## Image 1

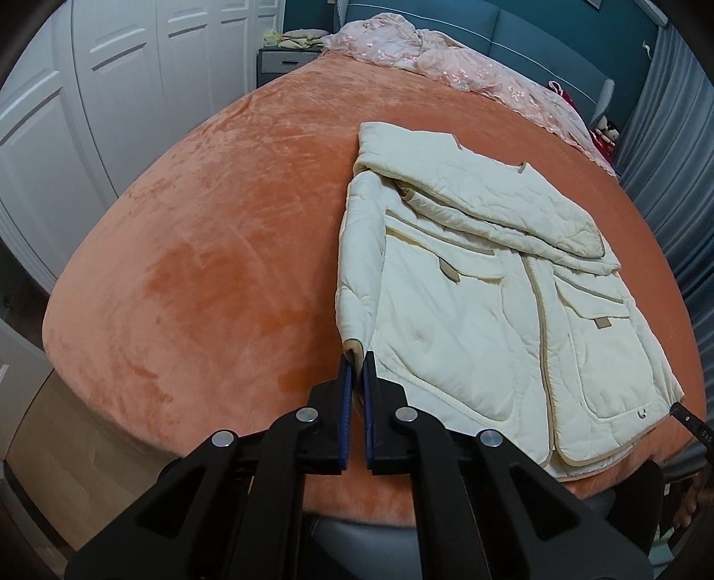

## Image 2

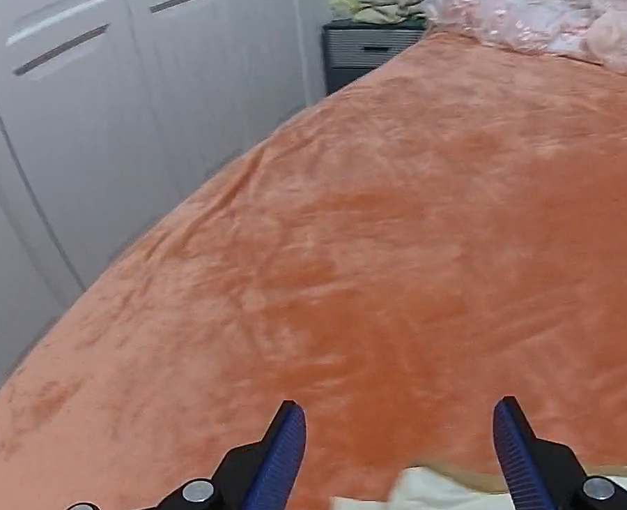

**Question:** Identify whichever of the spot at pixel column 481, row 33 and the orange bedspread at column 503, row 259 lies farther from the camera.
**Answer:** spot at pixel column 481, row 33

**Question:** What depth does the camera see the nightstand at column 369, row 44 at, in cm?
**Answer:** 144.9

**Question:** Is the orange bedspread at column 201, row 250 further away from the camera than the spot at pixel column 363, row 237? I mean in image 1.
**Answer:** yes

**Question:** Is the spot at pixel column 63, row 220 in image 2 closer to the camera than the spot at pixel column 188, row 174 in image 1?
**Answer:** no

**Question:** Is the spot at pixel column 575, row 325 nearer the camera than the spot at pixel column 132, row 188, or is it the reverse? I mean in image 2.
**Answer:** spot at pixel column 575, row 325

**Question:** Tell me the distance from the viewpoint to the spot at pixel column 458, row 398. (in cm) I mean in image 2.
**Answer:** 24.4

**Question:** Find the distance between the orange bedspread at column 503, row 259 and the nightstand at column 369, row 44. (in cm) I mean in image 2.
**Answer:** 136.4

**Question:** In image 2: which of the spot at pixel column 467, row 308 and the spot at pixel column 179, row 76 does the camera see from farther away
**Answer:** spot at pixel column 179, row 76

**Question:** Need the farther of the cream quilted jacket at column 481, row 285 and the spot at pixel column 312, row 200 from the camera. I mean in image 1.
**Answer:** spot at pixel column 312, row 200

